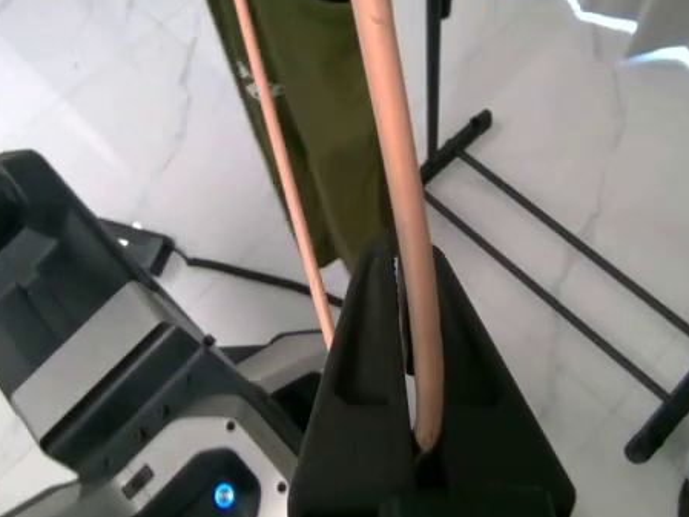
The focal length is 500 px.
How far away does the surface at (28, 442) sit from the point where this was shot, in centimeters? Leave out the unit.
108.4
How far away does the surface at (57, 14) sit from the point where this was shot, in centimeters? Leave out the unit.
155.0
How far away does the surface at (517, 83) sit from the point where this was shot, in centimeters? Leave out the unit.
128.1
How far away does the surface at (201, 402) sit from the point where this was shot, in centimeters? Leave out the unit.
40.6
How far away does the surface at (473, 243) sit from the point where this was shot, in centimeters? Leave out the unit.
114.1
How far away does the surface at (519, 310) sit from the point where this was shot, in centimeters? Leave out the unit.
106.9
